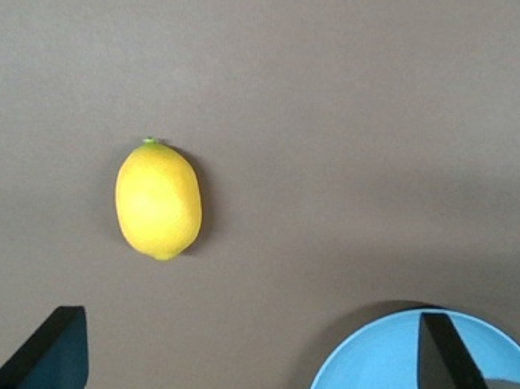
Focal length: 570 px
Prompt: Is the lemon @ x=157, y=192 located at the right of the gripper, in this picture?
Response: no

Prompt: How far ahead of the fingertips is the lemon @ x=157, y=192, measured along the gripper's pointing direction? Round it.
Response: 0.25 m

